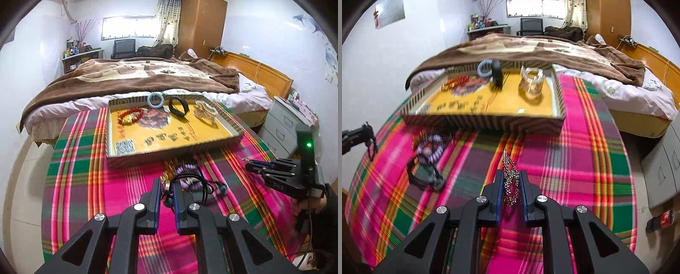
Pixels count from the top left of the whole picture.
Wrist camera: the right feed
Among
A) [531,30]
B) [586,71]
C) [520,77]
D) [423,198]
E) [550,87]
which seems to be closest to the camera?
[423,198]

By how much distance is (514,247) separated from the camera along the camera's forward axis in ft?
0.306

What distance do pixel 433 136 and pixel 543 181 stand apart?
0.174 meters

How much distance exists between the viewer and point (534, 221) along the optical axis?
0.065m

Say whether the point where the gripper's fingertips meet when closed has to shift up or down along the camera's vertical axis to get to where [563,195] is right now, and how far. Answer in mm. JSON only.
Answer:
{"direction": "down", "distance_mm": 21}

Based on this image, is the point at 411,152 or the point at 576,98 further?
the point at 576,98

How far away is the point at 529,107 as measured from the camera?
0.217 metres

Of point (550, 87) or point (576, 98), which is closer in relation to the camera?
point (576, 98)

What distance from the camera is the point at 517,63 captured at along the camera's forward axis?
30.4cm

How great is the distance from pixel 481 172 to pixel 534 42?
116.6cm

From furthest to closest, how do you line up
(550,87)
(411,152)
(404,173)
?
(550,87)
(411,152)
(404,173)

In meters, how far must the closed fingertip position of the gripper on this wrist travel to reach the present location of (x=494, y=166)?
0.031

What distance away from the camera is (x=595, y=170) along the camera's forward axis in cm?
13.6

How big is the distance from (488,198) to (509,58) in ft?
2.215

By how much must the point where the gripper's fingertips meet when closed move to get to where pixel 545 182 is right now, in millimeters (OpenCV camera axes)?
(37, 9, 6)

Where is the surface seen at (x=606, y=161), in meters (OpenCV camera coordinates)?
(0.132, 0.027, 0.140)

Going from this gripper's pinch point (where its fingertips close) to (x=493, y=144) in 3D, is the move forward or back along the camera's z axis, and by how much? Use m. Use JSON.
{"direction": "forward", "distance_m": 0.046}

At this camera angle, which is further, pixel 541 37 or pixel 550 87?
pixel 541 37

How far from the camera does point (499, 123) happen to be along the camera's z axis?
6.87 inches

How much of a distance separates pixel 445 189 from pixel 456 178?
0.84 inches

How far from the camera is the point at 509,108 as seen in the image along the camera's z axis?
0.218m

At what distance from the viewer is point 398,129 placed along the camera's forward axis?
0.738ft

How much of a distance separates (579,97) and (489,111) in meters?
0.189

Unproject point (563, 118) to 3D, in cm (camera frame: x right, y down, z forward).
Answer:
(6.4, -2.8, 14.7)

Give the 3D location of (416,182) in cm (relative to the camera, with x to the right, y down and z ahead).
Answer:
(-13.1, 5.8, 14.2)

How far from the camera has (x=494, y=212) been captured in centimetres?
7.2

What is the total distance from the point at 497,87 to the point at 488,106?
71 mm
